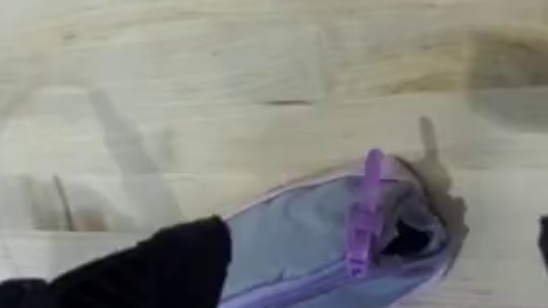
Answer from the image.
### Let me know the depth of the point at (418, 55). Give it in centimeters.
~37.8 cm

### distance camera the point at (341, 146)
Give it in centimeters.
~41.9 cm

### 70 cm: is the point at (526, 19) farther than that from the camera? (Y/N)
N

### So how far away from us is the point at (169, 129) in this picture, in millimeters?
~485 mm

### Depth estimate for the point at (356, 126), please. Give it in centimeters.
~41.0 cm

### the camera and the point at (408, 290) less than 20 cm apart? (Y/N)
N

